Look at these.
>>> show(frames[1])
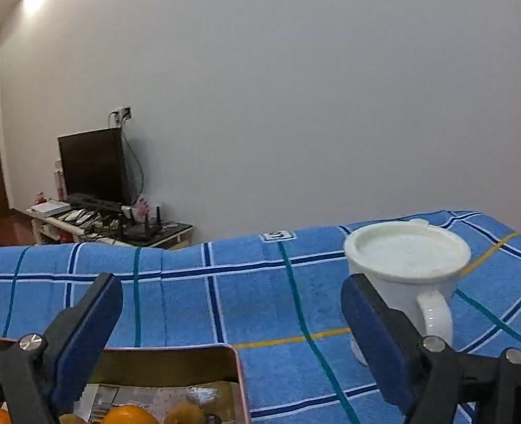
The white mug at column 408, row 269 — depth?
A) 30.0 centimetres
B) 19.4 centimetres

B

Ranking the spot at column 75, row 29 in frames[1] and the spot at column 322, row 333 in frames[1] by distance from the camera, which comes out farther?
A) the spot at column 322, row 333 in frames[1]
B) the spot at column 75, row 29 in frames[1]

B

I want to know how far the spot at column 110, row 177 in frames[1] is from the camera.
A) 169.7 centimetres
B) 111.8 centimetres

A

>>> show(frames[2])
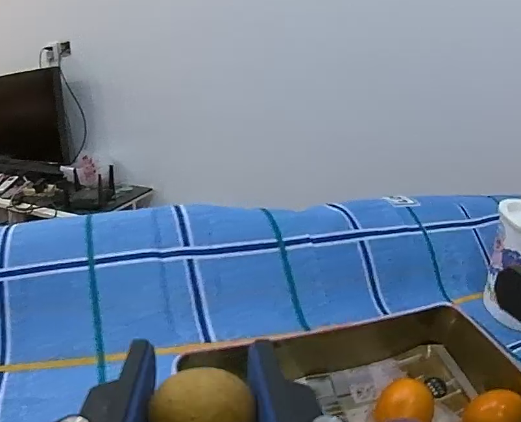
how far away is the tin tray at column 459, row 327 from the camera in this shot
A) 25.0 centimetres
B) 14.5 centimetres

A

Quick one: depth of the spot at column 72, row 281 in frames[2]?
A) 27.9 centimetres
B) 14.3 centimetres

A

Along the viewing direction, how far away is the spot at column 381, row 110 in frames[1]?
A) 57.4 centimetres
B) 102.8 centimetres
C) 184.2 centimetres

B

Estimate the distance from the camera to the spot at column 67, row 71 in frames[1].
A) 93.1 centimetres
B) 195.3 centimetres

B

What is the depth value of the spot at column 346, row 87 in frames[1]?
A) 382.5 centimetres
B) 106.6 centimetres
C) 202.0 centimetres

B

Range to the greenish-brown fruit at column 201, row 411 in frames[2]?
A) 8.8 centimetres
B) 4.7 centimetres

A

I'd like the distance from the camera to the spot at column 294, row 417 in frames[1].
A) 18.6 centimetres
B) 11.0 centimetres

A

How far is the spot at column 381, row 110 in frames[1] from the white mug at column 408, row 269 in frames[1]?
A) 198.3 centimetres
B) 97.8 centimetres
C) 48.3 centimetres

B

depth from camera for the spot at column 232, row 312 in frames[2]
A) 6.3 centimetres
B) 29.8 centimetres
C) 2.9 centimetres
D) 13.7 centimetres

B

